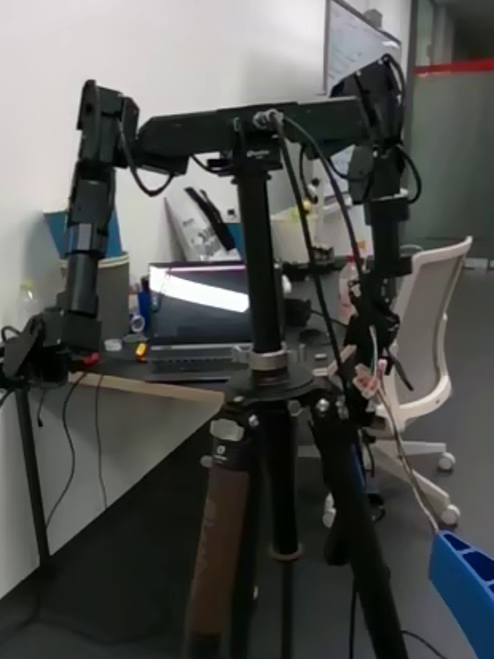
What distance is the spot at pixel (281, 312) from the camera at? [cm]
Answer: Around 69.2 centimeters.
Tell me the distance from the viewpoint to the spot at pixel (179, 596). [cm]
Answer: Around 172.7 centimeters.
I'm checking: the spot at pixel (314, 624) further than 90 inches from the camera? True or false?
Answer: False.
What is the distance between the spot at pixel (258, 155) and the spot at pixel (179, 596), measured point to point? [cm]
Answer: Around 145.7 centimeters.
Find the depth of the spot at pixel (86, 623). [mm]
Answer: Around 1611 millimeters.
